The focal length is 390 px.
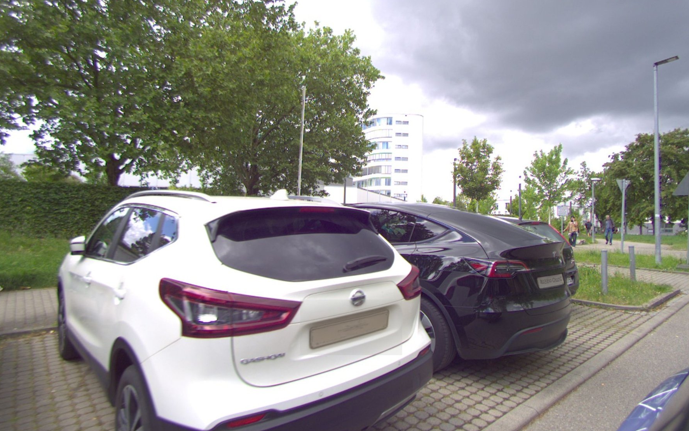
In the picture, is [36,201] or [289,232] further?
[36,201]

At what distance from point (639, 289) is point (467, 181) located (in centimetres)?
1282

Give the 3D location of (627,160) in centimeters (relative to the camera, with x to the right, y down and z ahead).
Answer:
(2596, -482, 3557)

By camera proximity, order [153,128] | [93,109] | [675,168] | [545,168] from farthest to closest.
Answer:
[675,168] → [545,168] → [153,128] → [93,109]

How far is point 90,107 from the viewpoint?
10.0 m

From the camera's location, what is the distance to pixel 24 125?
12.5m

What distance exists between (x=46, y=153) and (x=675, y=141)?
149ft

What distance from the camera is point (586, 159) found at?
5836 cm

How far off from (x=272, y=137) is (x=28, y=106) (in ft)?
57.6

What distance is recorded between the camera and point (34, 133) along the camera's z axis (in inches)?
474

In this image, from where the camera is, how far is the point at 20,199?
34.4ft

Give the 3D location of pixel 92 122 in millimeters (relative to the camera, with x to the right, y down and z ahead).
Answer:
(-6752, -2395, 10273)

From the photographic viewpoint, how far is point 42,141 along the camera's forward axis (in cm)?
1311

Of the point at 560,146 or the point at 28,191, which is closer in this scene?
the point at 28,191

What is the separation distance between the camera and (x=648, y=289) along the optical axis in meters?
7.34

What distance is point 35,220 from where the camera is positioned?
10.6 meters

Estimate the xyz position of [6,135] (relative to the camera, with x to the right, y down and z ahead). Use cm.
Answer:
(-1157, -262, 1309)

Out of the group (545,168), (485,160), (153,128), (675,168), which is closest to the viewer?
(153,128)

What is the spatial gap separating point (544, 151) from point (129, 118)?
2573cm

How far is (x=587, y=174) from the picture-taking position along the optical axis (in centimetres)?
5854

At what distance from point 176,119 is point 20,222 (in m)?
4.95

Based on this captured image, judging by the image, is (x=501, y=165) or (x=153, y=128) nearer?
(x=153, y=128)

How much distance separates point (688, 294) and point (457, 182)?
42.9 feet
